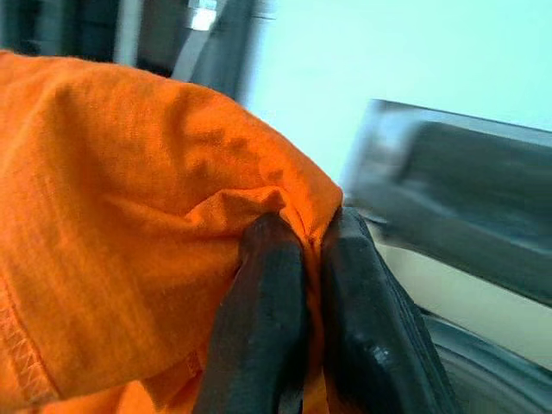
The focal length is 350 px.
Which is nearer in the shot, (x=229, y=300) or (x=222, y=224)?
(x=229, y=300)

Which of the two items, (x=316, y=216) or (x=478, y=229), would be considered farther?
(x=478, y=229)

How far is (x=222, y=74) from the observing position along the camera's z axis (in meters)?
0.74

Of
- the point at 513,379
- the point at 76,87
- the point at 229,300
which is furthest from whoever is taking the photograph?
the point at 513,379

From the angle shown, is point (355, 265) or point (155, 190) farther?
point (155, 190)

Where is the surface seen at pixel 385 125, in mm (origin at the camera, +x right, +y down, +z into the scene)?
(140, -100, 448)

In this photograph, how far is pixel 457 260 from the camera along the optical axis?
409mm

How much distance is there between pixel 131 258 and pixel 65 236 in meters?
0.01

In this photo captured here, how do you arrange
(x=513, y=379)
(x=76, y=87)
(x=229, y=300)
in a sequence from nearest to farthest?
(x=229, y=300) → (x=76, y=87) → (x=513, y=379)

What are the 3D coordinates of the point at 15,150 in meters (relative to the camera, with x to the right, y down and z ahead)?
(-0.058, -0.012, 0.078)

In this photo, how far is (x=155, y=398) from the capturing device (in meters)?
0.08

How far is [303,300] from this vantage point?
0.06 m

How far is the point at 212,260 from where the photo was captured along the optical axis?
0.09 meters

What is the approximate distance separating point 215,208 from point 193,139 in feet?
0.06

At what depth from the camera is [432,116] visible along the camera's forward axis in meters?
0.43

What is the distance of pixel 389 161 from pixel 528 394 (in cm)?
30.3

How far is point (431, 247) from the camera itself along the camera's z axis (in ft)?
1.39

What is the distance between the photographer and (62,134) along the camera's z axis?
3.17 inches

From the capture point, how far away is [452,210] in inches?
16.34

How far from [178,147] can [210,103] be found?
0.01 metres

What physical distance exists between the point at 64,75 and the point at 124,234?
0.04 metres

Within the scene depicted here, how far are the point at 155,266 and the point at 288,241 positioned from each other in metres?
0.03

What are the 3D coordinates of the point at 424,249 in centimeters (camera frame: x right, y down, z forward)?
(18.1, 5.6, 42.7)
